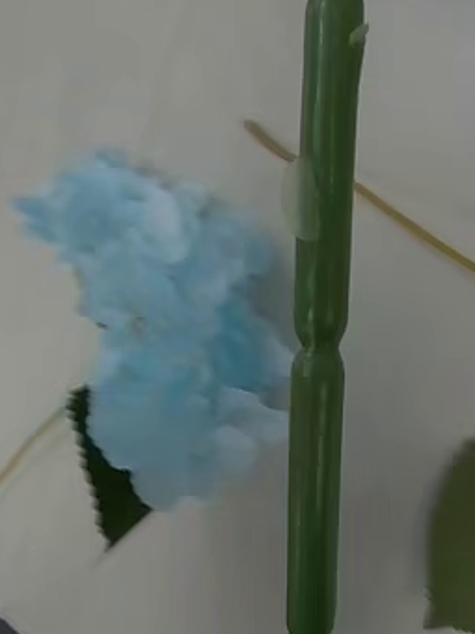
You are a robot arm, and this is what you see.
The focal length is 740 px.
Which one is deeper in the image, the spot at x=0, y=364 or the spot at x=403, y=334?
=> spot at x=0, y=364
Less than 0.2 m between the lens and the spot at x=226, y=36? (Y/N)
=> N.
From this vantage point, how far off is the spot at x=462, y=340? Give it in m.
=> 0.309
